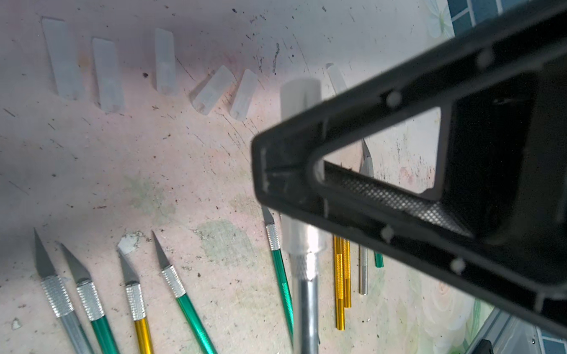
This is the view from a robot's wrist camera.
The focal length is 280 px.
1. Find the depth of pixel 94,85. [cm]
Looks like 18.6 centimeters.
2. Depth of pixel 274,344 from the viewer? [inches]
That's 8.5 inches.
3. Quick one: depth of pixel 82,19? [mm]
189 millimeters, roughly.
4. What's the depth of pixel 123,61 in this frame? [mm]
197 millimeters or so.
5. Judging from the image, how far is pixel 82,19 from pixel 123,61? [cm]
roughly 2.7 centimeters
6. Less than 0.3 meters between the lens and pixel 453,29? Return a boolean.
False
